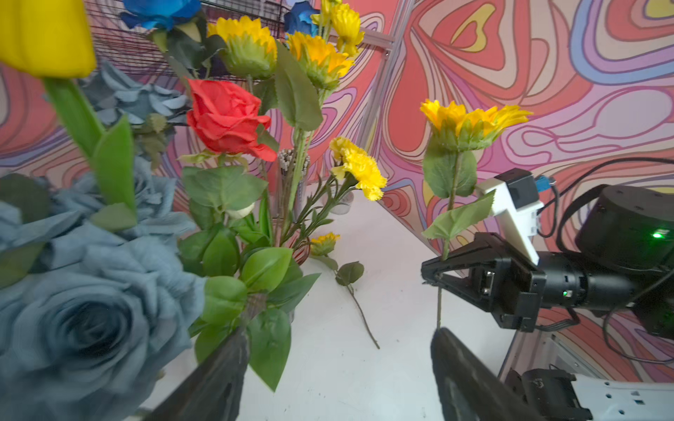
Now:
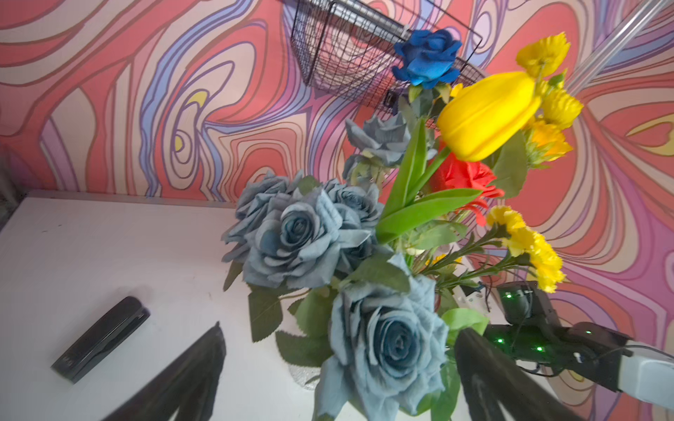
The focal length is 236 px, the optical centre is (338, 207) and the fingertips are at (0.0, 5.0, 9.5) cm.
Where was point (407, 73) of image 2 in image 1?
[135, 17]
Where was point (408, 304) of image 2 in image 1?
[84, 278]
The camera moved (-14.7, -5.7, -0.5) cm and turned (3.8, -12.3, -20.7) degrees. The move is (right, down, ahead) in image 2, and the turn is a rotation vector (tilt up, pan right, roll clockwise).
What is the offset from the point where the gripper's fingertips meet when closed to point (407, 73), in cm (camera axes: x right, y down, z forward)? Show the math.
Match in image 1: (135, 17)
Lens distortion: small
Corrected for the turn = (135, 17) rotated by (-3.8, 12.3, 20.7) degrees = (278, 19)
Shift in x = 278 − 407 = -129 px
Pixels from centre = 278 − 338 = -60 px
Depth = (focal length × move right − pixels from centre × move ahead) ÷ shift = (236 × (-14.7) − (-60) × (-0.5)) ÷ (-129) = (-3469.2 − 30) ÷ (-129) = -3499.2 ÷ (-129) = 27.1 cm
Right of the camera ≈ 7.9 cm
Down from the camera ≈ -14.4 cm
Offset = (right, down, depth) − fingertips = (7.9, -14.4, 27.1) − (0.0, 5.0, 9.5) = (7.9, -19.4, 17.6) cm
Between the fingers? no
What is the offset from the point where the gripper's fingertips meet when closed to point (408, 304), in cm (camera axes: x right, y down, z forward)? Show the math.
Match in image 1: (84, 278)
Lens distortion: small
Corrected for the turn = (84, 278) rotated by (-3.8, 12.3, 20.7) degrees = (163, 210)
Shift in x = 163 − 408 = -245 px
Pixels from centre = 163 − 338 = -175 px
Depth = (focal length × move right − pixels from centre × move ahead) ÷ shift = (236 × (-14.7) − (-175) × (-0.5)) ÷ (-245) = (-3469.2 − 87.5) ÷ (-245) = -3556.7 ÷ (-245) = 14.5 cm
Right of the camera ≈ 4.3 cm
Down from the camera ≈ 5.6 cm
Offset = (right, down, depth) − fingertips = (4.3, 5.6, 14.5) − (0.0, 5.0, 9.5) = (4.3, 0.6, 5.0) cm
Between the fingers? no
